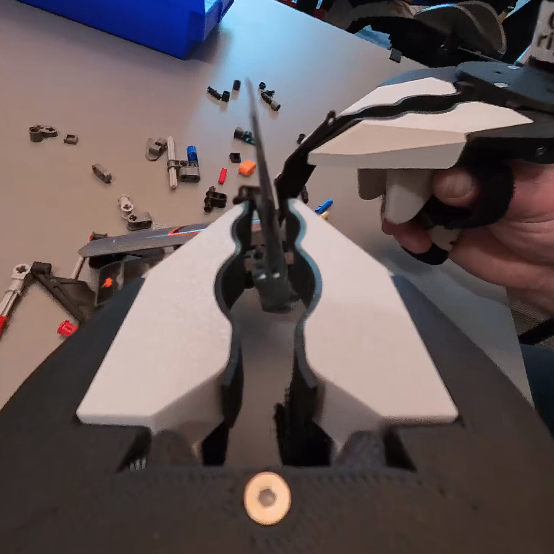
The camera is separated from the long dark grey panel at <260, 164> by 13.3 centimetres.
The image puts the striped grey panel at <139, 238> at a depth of 17.7 centimetres.
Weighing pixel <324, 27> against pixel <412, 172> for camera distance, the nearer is pixel <412, 172>.
